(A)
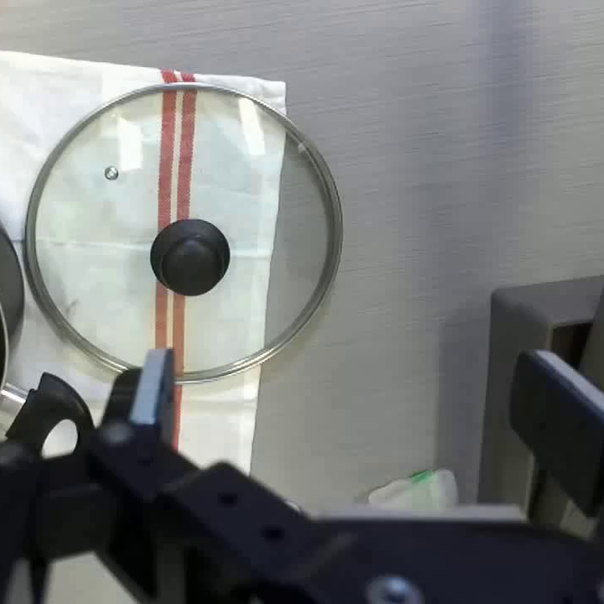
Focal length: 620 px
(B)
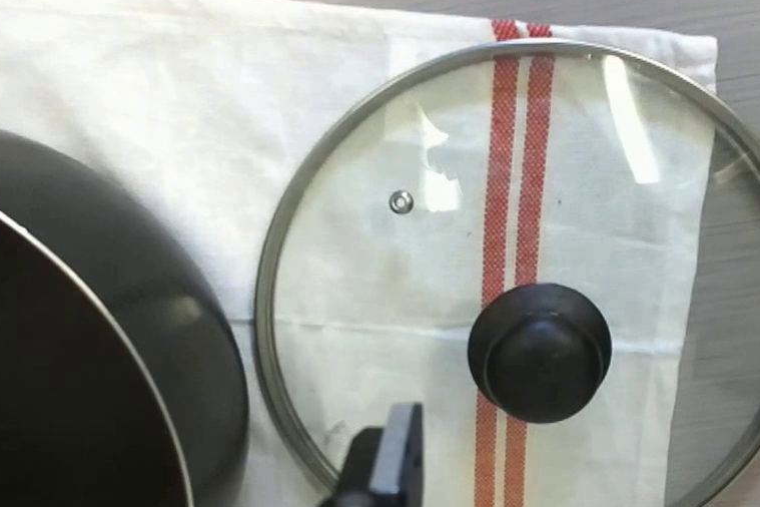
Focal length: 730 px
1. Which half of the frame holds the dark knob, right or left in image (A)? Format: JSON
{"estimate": "left"}
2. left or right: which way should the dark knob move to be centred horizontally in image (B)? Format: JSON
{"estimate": "left"}
